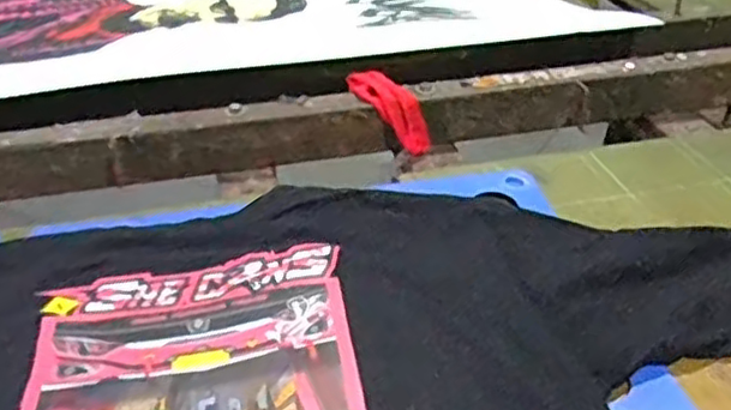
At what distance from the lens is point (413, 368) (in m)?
0.510

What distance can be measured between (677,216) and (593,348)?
0.722ft

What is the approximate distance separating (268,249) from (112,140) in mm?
224

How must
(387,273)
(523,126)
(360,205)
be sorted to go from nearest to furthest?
1. (387,273)
2. (360,205)
3. (523,126)

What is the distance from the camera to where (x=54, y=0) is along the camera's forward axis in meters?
1.199

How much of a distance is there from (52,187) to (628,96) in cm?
60.7

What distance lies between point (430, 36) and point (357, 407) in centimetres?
64.8

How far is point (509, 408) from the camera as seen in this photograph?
469 mm

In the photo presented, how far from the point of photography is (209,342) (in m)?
0.544

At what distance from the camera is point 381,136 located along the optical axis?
0.813 m

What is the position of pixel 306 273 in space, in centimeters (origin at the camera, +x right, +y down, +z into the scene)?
(-4.5, 5.3, 59.5)

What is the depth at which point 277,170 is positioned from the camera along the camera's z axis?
2.669 feet

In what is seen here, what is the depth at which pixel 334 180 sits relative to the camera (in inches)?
32.32

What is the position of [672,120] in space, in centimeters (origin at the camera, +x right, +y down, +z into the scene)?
(34.0, -9.4, 84.7)

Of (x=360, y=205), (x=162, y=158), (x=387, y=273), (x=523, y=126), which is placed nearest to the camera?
(x=387, y=273)

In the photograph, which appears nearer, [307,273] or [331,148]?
[307,273]

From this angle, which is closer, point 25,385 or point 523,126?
point 25,385

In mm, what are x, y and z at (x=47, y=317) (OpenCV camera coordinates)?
(-232, 82, 571)

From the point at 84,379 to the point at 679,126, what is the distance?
25.80 inches

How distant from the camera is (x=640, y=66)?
849 mm

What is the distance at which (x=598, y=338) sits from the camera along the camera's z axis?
514 mm

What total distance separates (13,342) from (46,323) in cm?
2.7

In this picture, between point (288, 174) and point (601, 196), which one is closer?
point (601, 196)
